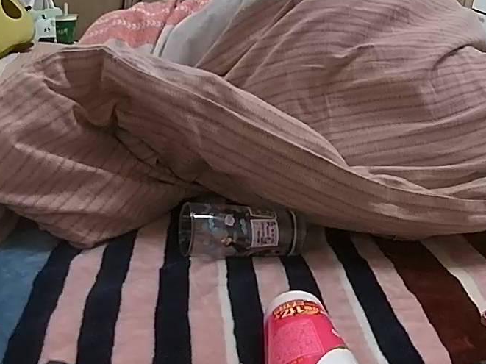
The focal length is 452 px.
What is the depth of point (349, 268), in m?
0.531
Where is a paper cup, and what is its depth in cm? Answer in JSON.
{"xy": [311, 362], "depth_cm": 29.4}
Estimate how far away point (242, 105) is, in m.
0.475
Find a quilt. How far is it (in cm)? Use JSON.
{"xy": [347, 117], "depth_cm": 58.1}
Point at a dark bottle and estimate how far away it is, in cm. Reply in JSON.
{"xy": [241, 230], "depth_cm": 51.5}
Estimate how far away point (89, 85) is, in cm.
46.4
